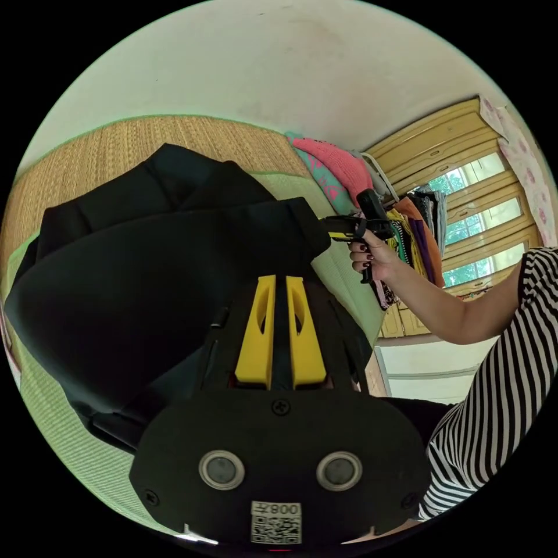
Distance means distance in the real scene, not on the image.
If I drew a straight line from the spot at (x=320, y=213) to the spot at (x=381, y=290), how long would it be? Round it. ~43 centimeters
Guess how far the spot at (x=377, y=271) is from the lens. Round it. ~29 centimeters
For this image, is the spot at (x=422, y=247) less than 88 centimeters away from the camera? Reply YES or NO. YES
